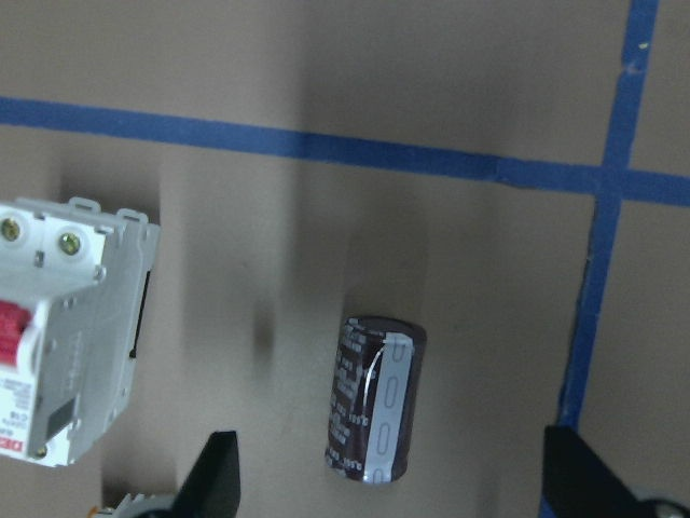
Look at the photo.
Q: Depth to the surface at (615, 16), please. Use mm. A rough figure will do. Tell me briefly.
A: That's 175mm.
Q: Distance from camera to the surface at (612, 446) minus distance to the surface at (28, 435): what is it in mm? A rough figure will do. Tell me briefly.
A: Roughly 69mm farther from the camera.
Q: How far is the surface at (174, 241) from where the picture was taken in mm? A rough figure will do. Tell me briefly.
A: Estimated at 188mm.
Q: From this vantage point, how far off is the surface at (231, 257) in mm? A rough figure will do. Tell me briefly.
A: About 189mm from the camera.
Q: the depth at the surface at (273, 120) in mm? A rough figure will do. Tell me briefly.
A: Approximately 182mm.
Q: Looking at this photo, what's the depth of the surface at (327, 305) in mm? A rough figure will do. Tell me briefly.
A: Depth: 191mm.
